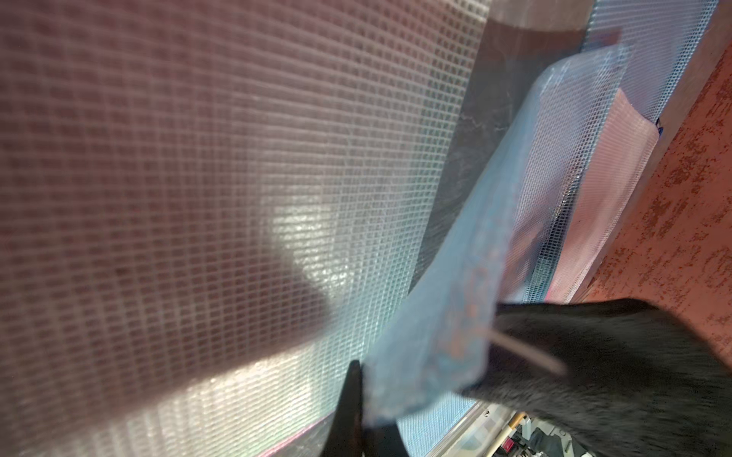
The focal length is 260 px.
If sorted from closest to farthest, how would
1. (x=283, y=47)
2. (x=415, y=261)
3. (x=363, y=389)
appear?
(x=283, y=47), (x=363, y=389), (x=415, y=261)

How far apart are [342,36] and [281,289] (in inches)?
2.70

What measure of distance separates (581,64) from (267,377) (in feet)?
0.646

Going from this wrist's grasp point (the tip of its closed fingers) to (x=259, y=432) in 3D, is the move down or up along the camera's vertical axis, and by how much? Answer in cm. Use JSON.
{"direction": "down", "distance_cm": 2.9}

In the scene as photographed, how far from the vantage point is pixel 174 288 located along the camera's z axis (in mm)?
64

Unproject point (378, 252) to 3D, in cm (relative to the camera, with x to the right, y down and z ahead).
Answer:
(0.6, 1.0, 10.2)

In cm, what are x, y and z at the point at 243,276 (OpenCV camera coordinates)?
(-3.4, 1.3, 7.3)

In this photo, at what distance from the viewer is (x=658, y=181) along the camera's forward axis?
51.1cm

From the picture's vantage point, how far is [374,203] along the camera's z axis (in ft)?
0.292

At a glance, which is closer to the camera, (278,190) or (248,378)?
(278,190)

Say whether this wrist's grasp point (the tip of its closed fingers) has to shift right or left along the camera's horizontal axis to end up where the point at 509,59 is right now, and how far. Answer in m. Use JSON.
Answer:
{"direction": "right", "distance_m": 0.056}

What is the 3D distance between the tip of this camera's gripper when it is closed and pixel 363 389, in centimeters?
1.8

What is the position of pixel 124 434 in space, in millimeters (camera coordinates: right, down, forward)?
(-66, 54, 71)

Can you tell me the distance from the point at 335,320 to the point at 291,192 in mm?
57

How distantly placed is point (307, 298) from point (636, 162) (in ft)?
1.380

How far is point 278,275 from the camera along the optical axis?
8.0 centimetres

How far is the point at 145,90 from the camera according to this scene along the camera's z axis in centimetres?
4.6

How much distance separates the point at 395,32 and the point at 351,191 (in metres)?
0.042

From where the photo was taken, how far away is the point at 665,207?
51.1cm

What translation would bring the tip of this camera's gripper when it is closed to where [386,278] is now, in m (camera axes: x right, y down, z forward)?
(0.010, -0.029, 0.019)

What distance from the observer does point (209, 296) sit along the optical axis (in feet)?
0.228

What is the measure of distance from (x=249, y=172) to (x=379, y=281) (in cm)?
6.9

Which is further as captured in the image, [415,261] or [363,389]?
[415,261]

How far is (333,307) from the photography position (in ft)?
0.330

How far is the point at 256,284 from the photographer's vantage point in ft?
0.252

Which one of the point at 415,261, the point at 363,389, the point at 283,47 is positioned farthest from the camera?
the point at 415,261

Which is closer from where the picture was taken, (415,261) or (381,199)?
(381,199)
